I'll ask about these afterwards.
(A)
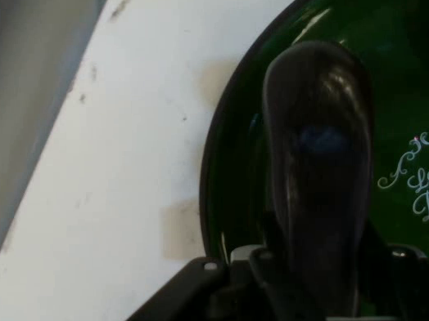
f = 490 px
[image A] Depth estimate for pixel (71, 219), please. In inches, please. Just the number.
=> 11.7
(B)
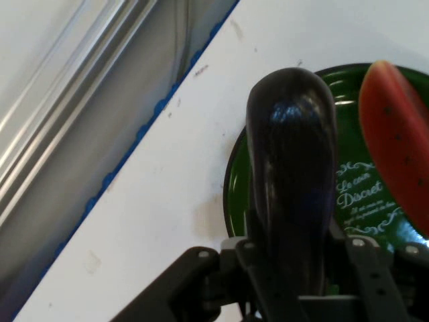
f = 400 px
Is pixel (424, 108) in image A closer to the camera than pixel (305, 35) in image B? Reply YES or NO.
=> YES
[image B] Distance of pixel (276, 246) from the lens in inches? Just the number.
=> 6.1
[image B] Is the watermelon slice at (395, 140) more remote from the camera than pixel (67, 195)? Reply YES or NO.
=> NO
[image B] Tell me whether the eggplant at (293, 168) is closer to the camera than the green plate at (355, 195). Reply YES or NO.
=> YES
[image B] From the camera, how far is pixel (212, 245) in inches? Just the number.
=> 15.6
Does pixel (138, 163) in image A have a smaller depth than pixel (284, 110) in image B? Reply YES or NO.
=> NO
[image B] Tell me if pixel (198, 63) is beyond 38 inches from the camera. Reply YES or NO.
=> NO
